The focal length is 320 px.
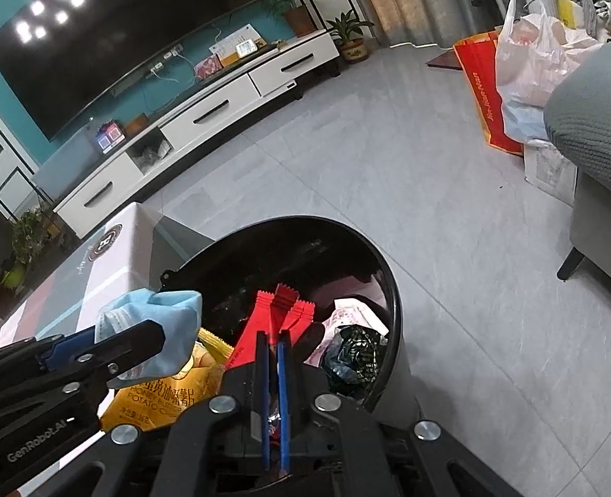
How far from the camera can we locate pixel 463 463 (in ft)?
0.181

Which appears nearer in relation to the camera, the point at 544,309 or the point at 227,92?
the point at 544,309

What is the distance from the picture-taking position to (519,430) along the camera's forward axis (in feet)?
1.234

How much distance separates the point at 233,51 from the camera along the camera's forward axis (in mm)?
1754

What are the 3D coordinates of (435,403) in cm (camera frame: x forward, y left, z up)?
(48.2, -23.4, -26.6)

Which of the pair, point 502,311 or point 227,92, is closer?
point 502,311

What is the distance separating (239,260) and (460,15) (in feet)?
6.564

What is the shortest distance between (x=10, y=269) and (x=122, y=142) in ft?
7.331

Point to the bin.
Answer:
(389, 285)

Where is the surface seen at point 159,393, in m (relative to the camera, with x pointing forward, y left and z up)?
(0.201, 0.106, -0.107)

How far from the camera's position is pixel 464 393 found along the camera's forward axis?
0.470 meters

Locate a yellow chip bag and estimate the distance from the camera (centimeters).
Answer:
(159, 399), 19.9 centimeters

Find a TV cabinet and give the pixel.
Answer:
(202, 124)

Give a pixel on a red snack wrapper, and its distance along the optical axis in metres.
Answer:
(274, 316), 0.114 metres

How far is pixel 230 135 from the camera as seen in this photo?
181.7cm

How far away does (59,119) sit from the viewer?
1454mm

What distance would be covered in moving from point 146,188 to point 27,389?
1919mm

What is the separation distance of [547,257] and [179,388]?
719mm

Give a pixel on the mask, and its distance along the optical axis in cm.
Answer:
(171,316), 16.0 cm

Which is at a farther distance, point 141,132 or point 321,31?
point 321,31

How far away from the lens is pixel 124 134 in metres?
1.579

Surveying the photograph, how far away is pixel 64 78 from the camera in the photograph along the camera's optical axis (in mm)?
1350
